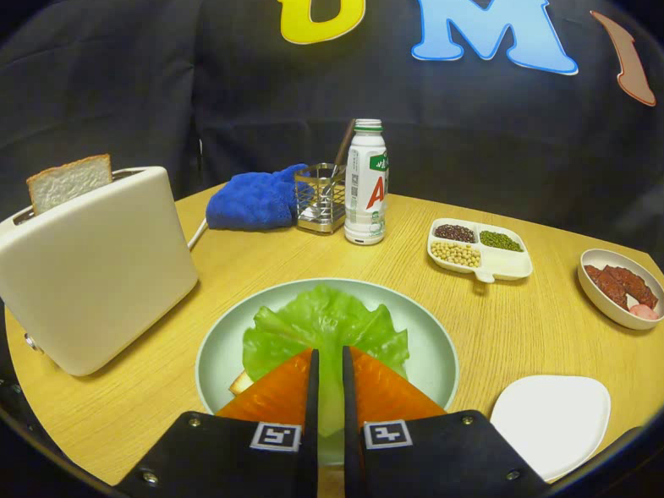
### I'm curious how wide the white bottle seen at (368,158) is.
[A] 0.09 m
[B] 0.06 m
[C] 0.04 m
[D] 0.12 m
[B]

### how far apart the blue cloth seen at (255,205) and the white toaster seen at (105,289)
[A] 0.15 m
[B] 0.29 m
[B]

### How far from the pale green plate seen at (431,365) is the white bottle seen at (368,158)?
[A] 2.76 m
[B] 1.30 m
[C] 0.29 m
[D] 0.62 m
[C]

